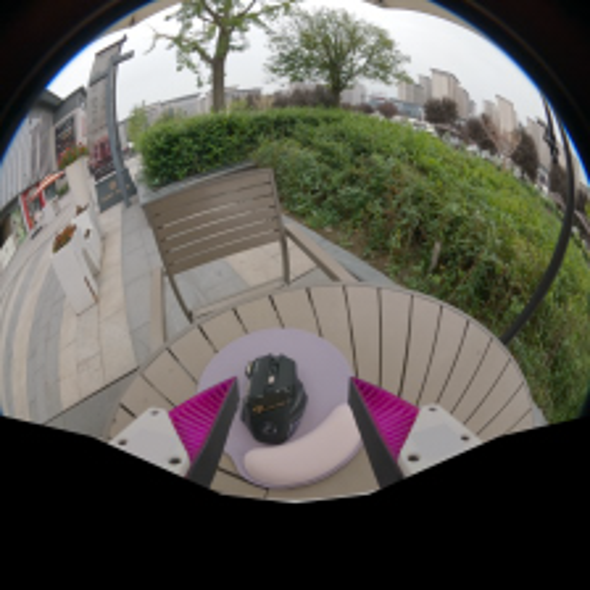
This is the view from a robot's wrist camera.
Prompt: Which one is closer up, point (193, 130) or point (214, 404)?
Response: point (214, 404)

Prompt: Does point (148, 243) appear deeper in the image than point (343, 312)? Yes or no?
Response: Yes

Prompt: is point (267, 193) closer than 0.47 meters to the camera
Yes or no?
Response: No

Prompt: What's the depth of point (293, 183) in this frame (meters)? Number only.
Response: 2.16

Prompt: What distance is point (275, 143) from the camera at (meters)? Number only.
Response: 2.17

